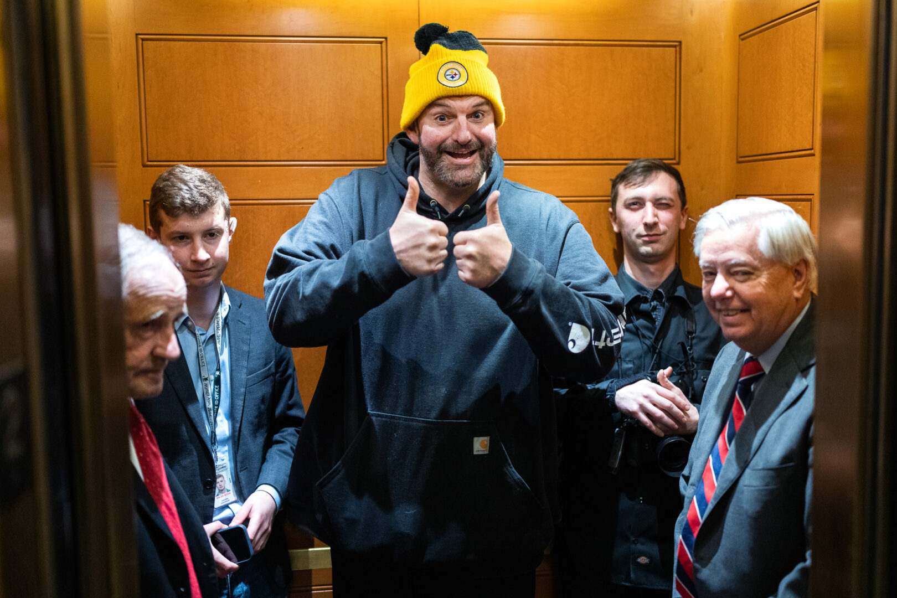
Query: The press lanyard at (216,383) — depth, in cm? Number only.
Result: 226
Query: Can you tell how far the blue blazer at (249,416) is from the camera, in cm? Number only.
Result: 241
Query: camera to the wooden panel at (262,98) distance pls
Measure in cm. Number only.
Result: 296
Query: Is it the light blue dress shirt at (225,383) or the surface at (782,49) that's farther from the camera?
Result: surface at (782,49)
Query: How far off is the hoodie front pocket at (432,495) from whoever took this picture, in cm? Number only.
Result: 220
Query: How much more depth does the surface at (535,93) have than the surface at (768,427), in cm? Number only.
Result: 132
